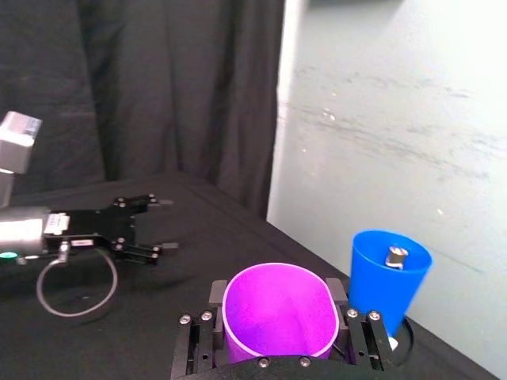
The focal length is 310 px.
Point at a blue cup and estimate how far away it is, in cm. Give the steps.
Location: (381, 288)
Endpoints: (352, 262), (414, 295)
Size in the image = √((414 - 352)² + (295 - 262)²) = 70 px
Physical size ≈ 5.4 cm
Distance = focal length × physical size / size in the image = 310 × 5.4 / 70 = 23.9 cm
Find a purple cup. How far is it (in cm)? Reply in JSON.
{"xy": [279, 310], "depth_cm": 16.5}
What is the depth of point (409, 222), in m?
0.717
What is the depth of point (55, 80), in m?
0.664
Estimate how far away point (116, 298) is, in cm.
43.2
